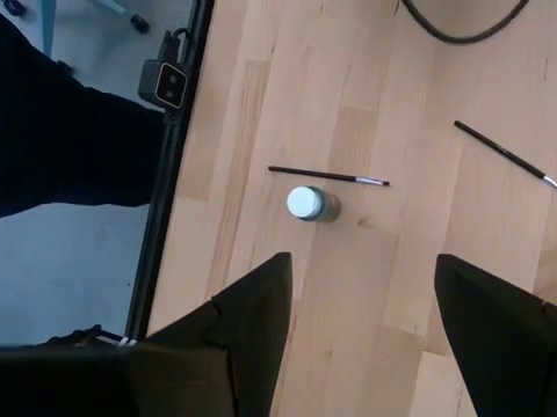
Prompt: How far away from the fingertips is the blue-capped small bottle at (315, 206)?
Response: I'd put it at 22 centimeters.

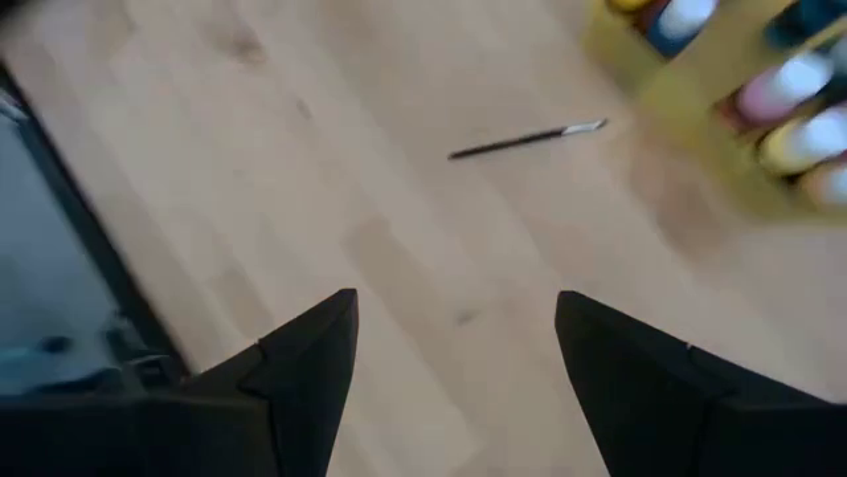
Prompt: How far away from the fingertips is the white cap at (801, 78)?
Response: I'd put it at 31 centimeters.

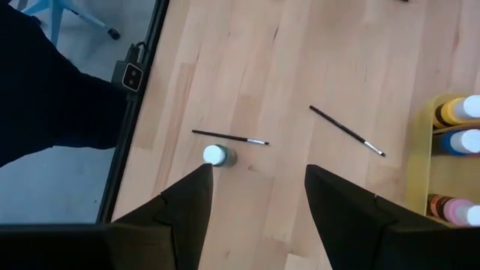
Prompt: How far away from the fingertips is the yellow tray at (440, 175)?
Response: I'd put it at 39 centimeters.

